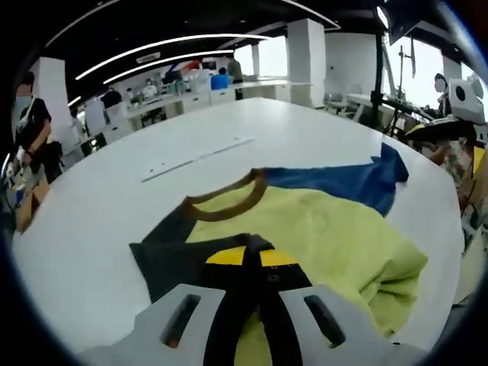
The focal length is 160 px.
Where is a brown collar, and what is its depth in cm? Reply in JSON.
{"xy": [256, 174], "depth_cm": 26.4}
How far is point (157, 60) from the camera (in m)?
3.720
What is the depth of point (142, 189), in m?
0.273
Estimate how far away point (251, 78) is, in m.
3.730
